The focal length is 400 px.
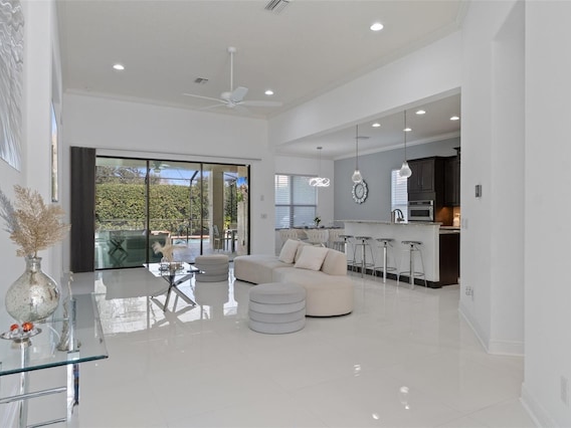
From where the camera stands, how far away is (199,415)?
2.51 metres

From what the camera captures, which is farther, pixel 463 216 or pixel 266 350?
pixel 463 216

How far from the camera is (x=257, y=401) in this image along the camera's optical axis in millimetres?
2690

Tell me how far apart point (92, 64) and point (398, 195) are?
795 cm

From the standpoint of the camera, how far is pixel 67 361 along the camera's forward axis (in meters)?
1.47

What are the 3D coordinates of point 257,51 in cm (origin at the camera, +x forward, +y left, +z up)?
(581, 40, 238)

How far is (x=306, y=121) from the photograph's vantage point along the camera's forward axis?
827cm

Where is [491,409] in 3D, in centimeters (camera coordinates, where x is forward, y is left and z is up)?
(254, -134, -127)

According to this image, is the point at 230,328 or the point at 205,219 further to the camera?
the point at 205,219

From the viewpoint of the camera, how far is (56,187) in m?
4.95

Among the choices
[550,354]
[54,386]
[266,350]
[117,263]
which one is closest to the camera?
[550,354]

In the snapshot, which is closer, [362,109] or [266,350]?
[266,350]

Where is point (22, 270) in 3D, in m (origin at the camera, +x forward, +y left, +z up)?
(2.80, 1.82, -0.39)

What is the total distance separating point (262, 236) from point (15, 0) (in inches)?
305

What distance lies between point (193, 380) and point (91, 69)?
224 inches

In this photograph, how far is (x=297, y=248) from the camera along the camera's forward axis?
642 centimetres

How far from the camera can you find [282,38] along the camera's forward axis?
5374 mm

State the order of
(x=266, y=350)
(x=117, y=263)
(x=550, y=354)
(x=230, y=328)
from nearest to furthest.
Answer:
(x=550, y=354), (x=266, y=350), (x=230, y=328), (x=117, y=263)

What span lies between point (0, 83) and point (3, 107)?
128mm

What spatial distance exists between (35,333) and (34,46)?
8.92 feet

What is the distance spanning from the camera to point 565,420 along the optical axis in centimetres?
204

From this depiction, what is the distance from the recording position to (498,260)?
140 inches

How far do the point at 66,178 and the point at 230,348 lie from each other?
6072mm
